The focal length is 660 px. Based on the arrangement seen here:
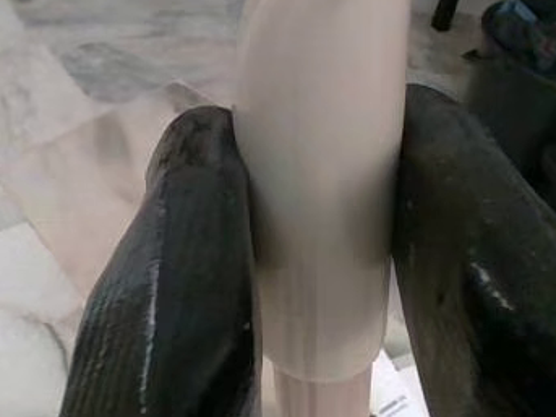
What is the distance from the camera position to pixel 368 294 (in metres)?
0.097

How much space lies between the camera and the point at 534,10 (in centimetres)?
115.9

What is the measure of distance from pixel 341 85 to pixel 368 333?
0.048 meters

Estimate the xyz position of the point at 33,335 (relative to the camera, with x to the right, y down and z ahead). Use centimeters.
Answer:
(-32.5, 16.6, 87.3)

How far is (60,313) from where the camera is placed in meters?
0.898

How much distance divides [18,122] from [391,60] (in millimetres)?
1182

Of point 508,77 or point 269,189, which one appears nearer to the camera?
point 269,189

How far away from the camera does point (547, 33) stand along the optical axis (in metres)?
1.099

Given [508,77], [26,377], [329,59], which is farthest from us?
[508,77]

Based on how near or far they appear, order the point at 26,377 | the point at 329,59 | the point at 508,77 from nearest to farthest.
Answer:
the point at 329,59, the point at 26,377, the point at 508,77

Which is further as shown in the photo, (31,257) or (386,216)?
(31,257)

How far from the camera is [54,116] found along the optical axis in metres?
1.167

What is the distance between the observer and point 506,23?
1127 mm

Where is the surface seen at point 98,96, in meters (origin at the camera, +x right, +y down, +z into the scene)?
(-0.345, -0.215, 1.225)

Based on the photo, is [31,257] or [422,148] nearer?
[422,148]

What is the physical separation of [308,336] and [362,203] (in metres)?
0.029

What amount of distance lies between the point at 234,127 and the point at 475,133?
3.0 cm

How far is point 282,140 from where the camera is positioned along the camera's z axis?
0.076m

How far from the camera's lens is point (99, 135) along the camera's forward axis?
1151 millimetres

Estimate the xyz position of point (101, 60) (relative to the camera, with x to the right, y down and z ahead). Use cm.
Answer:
(-36.3, -30.3, 130.4)

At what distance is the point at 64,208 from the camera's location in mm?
1022

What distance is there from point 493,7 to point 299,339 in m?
1.149

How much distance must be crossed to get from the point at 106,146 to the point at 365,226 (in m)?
1.101
